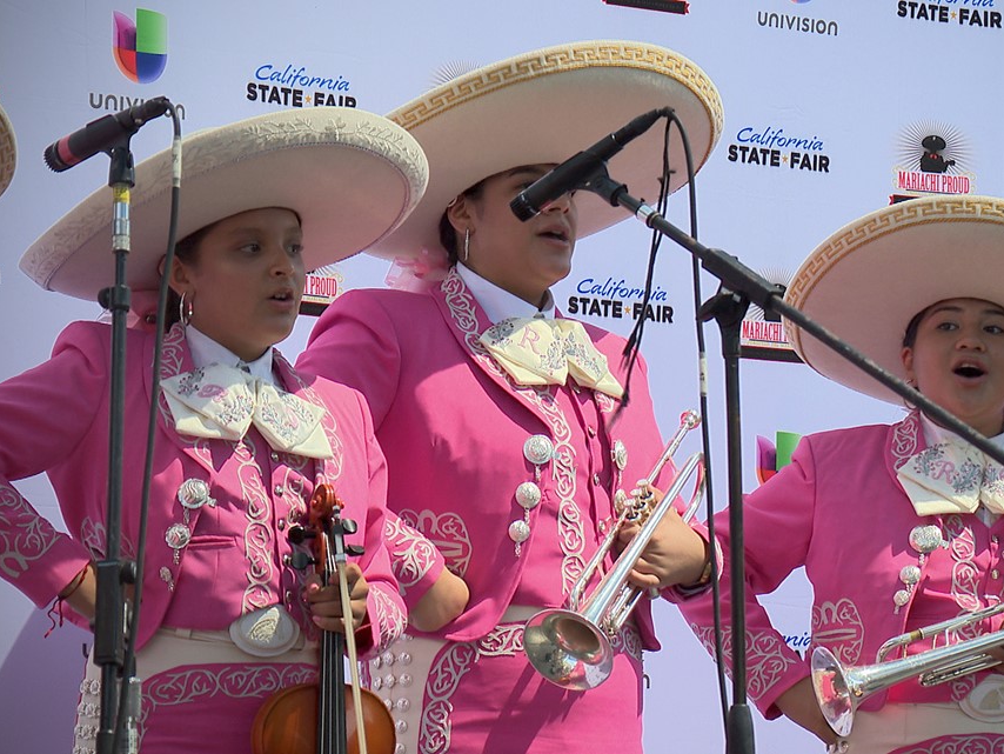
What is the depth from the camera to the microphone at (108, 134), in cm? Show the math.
Edge pixels: (46, 164), (170, 102)
Actual size across the view ≈ 20.1 cm
Size in pixels = sqrt((170 - 46)^2 + (164 - 102)^2) = 139 px
Focal length ≈ 3330 px
Distance from the camera = focal length * actual size / size in pixels = 3330 * 20.1 / 139 = 481.5 cm
